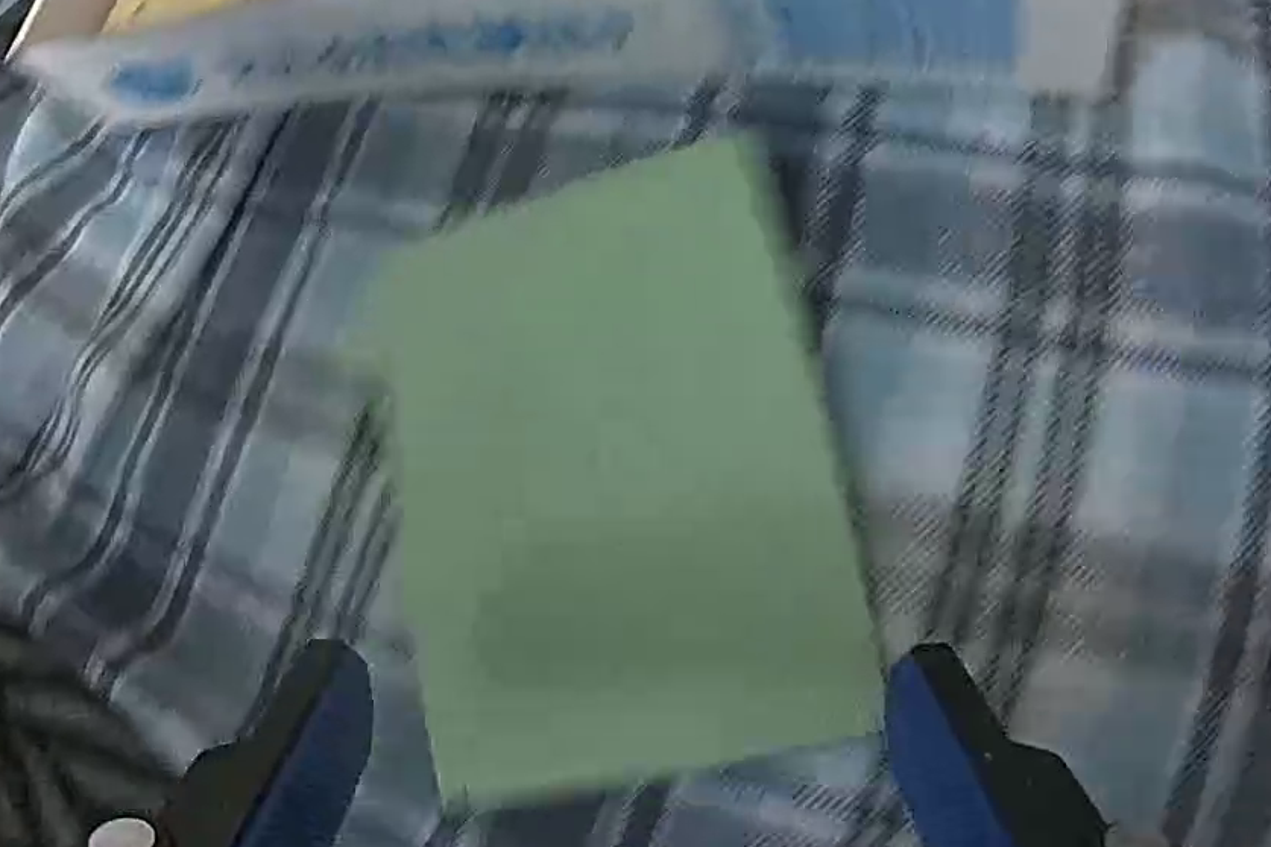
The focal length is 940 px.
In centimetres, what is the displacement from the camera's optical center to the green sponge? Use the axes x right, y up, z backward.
(0.1, -0.7, -13.6)
